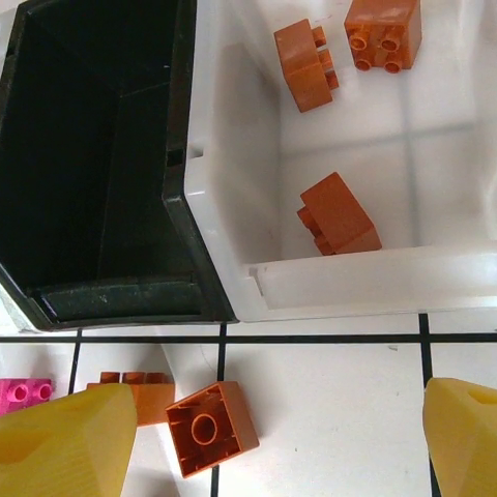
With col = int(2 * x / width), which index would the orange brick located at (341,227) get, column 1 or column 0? column 1
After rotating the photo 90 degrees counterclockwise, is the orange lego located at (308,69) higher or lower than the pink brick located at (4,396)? higher
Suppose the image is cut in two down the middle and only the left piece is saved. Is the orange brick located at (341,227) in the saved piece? no
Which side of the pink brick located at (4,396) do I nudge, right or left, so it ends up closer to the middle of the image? left
